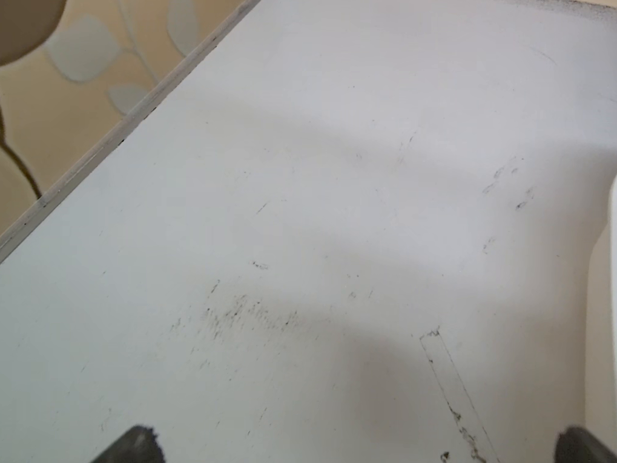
1. Is the camera more than 24 cm away from the spot at pixel (x=88, y=75)? (yes/no)
yes
2. For this image, determine the depth of the spot at pixel (x=389, y=368). Answer in cm.
22.3
3. The spot at pixel (x=213, y=390) — depth? Answer in cm.
23.4
4. how far apart the spot at pixel (x=92, y=300) and the spot at pixel (x=213, y=390)
Answer in cm.
10.4
